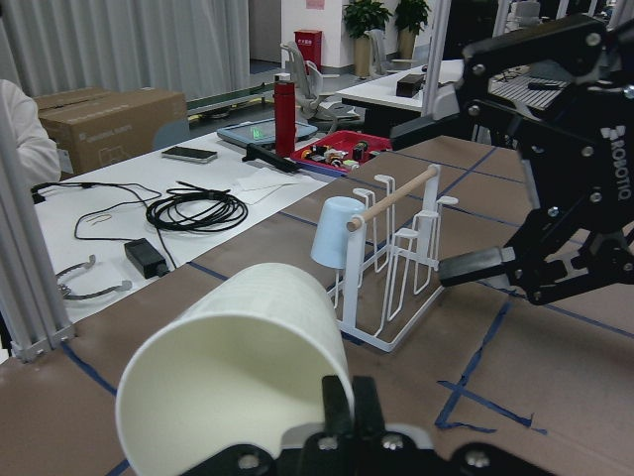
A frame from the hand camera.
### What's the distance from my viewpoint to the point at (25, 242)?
52 cm, roughly.

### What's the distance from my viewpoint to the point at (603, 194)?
30 cm, roughly.

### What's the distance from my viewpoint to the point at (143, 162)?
138 cm, roughly.

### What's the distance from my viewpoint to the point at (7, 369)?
56 cm, roughly.

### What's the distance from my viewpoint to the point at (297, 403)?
19 cm, roughly.

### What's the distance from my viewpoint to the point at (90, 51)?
336 cm, roughly.

